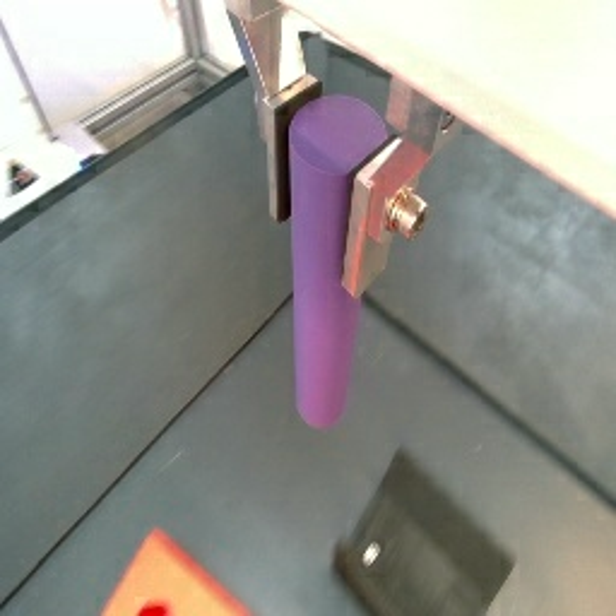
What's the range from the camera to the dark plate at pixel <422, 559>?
35.3 cm
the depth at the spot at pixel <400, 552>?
35.6 cm
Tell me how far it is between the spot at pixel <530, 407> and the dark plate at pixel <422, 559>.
17.5 cm
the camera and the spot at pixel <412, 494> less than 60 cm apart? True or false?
true
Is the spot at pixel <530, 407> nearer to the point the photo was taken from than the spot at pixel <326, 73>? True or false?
true
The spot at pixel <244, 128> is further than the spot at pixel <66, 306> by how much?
10.1 cm
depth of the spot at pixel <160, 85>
84.9 cm
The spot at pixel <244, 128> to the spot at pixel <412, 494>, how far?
37.3 cm
